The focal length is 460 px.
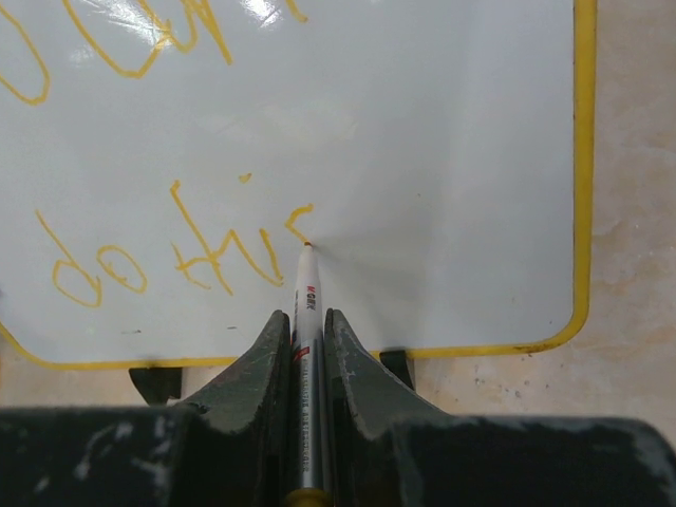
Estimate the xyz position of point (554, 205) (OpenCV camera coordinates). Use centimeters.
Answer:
(8.0, -1.8, 17.1)

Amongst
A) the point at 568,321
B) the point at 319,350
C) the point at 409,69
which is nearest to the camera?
the point at 319,350

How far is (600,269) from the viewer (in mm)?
253

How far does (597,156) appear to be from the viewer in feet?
0.897

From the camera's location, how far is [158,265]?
233 millimetres

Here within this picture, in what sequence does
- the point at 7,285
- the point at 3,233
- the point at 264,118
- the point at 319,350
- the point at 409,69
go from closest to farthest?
the point at 319,350 → the point at 409,69 → the point at 264,118 → the point at 3,233 → the point at 7,285

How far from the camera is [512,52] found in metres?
0.145

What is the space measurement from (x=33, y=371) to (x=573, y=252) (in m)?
0.373

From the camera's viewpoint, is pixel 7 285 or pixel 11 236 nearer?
pixel 11 236

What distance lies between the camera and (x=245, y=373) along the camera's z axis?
0.092m

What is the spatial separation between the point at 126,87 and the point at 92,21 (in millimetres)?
25

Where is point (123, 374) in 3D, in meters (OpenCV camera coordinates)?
(-0.152, 0.085, 0.315)

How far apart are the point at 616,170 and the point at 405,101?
6.87 inches

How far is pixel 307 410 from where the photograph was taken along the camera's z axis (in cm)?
9.2

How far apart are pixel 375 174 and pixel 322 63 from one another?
4.5 cm

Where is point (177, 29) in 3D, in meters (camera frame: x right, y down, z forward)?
(-0.058, -0.081, 0.162)

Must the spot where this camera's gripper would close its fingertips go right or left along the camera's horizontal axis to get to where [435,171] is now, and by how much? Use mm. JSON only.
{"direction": "right", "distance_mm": 45}

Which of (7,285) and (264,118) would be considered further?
(7,285)

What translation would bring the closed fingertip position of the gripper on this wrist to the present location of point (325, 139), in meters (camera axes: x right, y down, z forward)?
(0.004, -0.065, 0.026)

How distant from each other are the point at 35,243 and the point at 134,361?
0.093 meters

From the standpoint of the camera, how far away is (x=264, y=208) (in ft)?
0.654

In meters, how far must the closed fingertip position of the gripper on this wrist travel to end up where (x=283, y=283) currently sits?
0.077

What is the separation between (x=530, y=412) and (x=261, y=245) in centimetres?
16.4

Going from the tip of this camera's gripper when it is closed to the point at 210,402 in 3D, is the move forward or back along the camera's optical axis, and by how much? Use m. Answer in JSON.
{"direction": "back", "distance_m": 0.073}

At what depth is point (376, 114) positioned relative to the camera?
0.165m

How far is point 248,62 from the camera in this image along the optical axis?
0.537 feet

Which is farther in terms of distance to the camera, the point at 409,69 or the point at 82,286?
the point at 82,286
